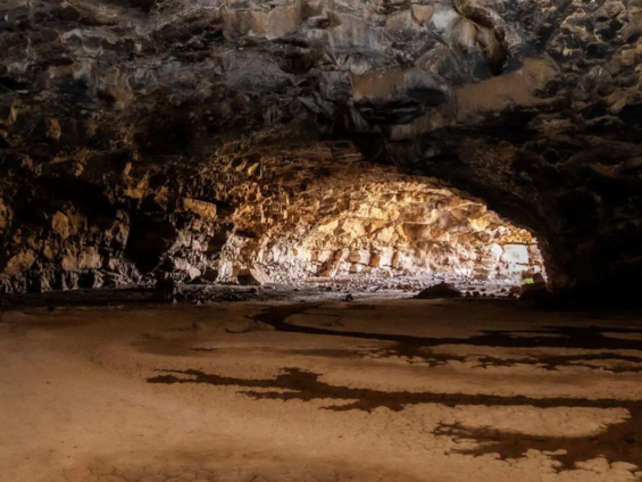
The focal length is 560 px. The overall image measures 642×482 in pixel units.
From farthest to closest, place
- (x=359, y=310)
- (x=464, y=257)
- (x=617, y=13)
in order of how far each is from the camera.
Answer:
(x=464, y=257), (x=359, y=310), (x=617, y=13)

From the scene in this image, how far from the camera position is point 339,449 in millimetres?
3062

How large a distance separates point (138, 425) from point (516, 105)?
23.6ft

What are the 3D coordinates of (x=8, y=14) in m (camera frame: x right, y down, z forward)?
(-3.72, -2.70, 6.62)

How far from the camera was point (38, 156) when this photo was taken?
34.9ft

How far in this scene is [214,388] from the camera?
4.34m

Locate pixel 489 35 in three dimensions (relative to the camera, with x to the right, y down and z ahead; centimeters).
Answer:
(223, -272, 746)

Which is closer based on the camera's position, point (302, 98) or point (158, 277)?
point (302, 98)

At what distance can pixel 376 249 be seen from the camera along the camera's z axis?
25.0 m

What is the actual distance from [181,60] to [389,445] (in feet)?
21.5

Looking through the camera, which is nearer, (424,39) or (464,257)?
(424,39)

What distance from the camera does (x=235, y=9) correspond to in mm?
6992

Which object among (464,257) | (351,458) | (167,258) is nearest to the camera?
(351,458)

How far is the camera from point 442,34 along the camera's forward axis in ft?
24.4

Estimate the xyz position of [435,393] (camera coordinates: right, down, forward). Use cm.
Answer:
(86, 114, 419)

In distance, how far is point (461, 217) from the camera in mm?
23160

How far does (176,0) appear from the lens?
675 centimetres

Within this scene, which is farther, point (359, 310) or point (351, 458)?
point (359, 310)

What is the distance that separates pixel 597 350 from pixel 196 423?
4.54 meters

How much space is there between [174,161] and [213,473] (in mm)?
10035

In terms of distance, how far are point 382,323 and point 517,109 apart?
3.82 meters

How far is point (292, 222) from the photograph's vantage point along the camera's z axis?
1782 centimetres

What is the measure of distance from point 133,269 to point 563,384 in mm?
12679
